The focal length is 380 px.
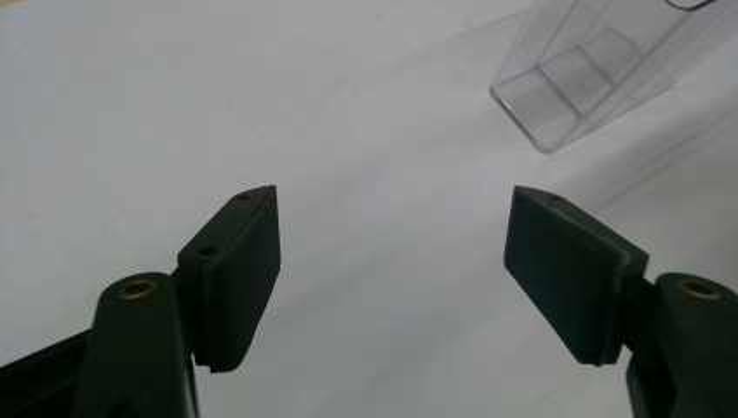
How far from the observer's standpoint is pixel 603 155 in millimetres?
234

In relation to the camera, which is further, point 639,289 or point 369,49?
point 369,49

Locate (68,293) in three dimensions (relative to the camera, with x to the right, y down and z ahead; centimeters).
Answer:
(-14.4, 4.0, 17.9)

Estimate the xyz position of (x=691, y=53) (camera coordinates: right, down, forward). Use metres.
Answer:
(0.185, -0.090, 0.215)

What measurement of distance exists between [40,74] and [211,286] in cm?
25.3

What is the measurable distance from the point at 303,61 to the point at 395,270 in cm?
14.9

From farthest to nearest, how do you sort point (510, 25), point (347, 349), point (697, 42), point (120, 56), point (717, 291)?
1. point (510, 25)
2. point (120, 56)
3. point (697, 42)
4. point (347, 349)
5. point (717, 291)

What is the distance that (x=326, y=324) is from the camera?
0.18 m

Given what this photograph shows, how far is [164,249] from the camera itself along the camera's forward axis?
19.1 centimetres

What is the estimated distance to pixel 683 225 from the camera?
0.22 metres

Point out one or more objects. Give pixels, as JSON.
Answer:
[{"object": "clear box", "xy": [594, 79]}]

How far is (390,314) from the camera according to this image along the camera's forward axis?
186 millimetres

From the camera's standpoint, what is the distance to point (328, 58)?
0.819ft

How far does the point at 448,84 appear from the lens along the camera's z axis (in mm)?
248

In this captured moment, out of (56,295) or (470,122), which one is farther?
(470,122)

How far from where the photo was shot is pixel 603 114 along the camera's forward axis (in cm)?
22.1

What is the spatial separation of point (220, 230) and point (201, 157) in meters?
0.15

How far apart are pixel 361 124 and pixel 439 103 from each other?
53 mm
